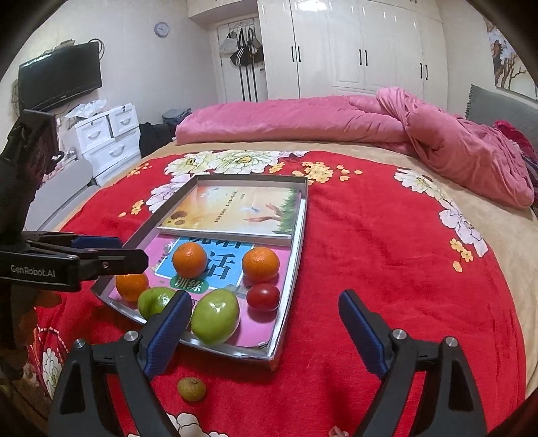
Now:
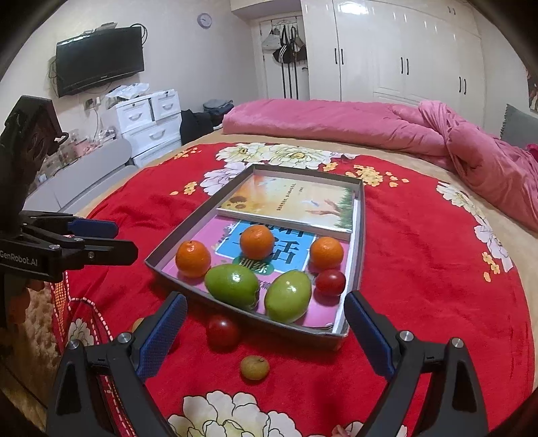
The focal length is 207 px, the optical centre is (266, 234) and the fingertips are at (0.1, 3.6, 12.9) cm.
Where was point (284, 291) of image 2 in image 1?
[208, 312]
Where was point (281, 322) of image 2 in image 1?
[207, 345]
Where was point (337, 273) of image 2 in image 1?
[268, 286]
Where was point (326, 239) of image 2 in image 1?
[258, 250]
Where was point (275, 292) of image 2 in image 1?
[199, 313]
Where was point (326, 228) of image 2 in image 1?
[265, 236]
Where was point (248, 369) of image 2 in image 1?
[183, 392]
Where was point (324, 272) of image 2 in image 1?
[257, 286]
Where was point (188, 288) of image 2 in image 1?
[126, 313]
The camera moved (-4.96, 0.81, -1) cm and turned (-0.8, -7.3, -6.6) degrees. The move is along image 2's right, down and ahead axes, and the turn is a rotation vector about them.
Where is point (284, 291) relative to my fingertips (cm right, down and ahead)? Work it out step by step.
In image 1: (208, 312)
Lens distortion: too large to triangulate
Estimated depth ≈ 16.9 cm
Right of the camera = (x − centre x) × depth ÷ focal length = (284 − 266) × 16.9 ÷ 207 = 1.5 cm
Down from the camera = (y − centre y) × depth ÷ focal length = (291 − 234) × 16.9 ÷ 207 = 4.7 cm
From the fingertips = (right, down, depth) − fingertips = (1.5, 4.7, 16.9) − (0.1, 3.6, 12.9) = (1.4, 1.1, 4.0) cm
Between the fingers? no
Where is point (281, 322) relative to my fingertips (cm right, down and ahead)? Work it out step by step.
In image 1: (207, 345)
Lens distortion: too large to triangulate
Estimated depth ≈ 16.3 cm
Right of the camera ≈ 1.3 cm
Down from the camera ≈ 7.4 cm
From the fingertips = (right, down, depth) − fingertips = (1.3, 7.4, 16.3) − (0.1, 3.6, 12.9) = (1.2, 3.8, 3.4) cm
Between the fingers? no
